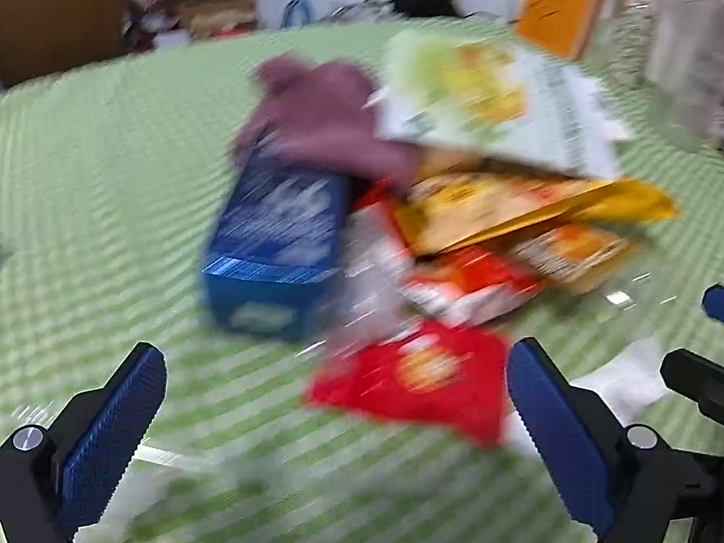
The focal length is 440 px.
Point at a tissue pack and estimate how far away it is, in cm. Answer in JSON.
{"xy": [274, 267], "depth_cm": 18.8}
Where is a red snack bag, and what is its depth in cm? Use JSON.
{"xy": [438, 375], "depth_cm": 19.2}
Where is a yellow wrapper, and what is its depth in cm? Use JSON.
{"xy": [457, 209], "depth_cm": 24.6}
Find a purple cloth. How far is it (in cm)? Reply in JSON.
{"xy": [318, 115], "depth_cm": 25.3}
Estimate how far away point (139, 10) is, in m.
2.219
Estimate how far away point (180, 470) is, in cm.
16.4
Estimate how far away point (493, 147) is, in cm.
26.0
